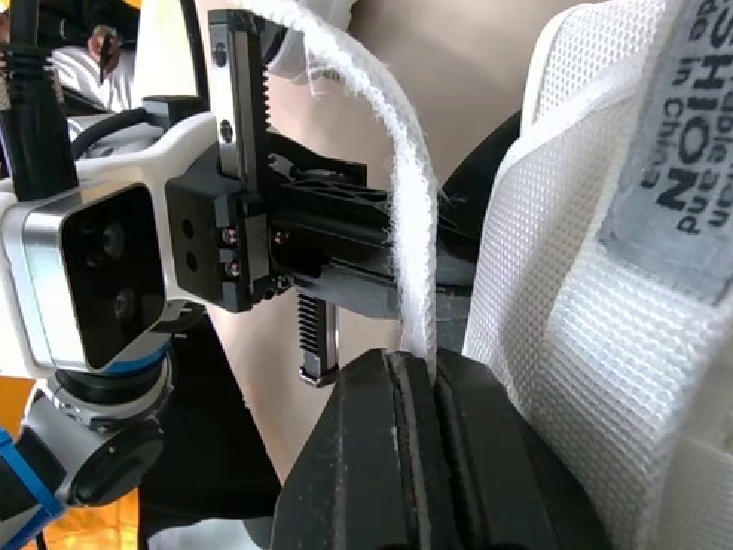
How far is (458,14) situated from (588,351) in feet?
0.535

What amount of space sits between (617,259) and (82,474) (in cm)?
31.7

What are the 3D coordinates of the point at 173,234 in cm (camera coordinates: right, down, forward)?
(-5.7, -1.2, 17.2)

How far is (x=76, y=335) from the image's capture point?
0.132m

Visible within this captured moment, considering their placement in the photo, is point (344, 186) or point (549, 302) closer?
point (549, 302)

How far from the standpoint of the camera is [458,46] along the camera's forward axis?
0.202 metres

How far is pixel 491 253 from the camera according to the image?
11.0cm

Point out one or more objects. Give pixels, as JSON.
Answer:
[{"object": "strap", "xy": [412, 201]}]

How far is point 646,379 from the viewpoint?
2.55 inches

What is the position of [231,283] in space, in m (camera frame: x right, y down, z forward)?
(-0.039, 0.003, 0.166)

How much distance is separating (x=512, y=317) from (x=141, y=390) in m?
0.256

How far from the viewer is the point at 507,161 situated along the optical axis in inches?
4.53

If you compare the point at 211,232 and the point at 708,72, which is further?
the point at 211,232

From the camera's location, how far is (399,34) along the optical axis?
23.2 centimetres

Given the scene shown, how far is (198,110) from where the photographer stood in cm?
20.8

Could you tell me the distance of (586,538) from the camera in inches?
2.24

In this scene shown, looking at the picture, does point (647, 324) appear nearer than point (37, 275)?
Yes

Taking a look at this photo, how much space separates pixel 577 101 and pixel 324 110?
0.192 m
